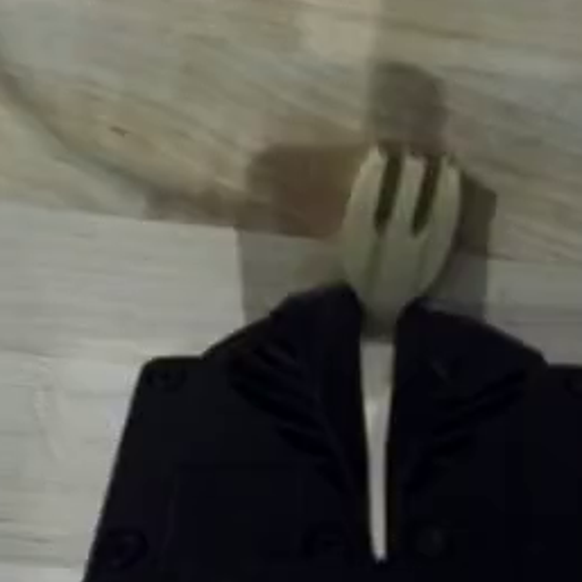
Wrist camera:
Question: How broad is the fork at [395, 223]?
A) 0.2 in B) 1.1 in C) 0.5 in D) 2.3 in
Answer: B

